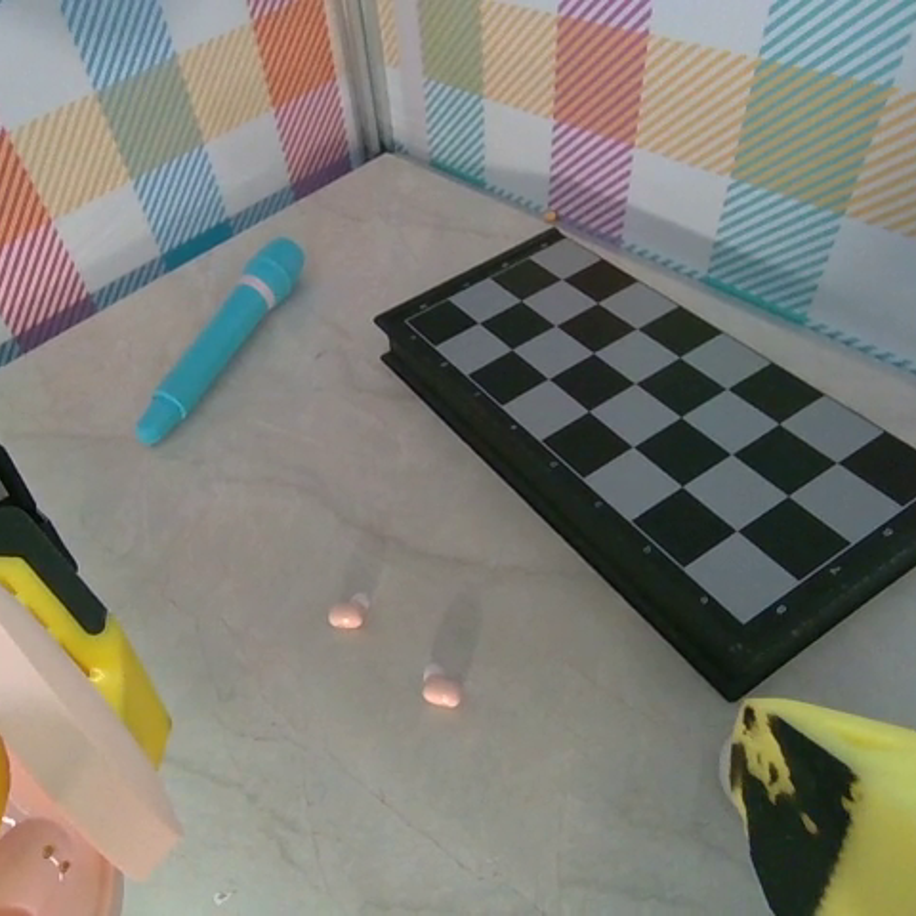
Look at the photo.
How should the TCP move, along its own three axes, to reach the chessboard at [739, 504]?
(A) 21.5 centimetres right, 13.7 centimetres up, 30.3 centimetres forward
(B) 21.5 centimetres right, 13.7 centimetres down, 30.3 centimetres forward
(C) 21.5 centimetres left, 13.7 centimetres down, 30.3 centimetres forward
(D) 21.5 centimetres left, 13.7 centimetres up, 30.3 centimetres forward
(B) 21.5 centimetres right, 13.7 centimetres down, 30.3 centimetres forward
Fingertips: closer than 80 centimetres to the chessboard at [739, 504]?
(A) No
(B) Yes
(B) Yes
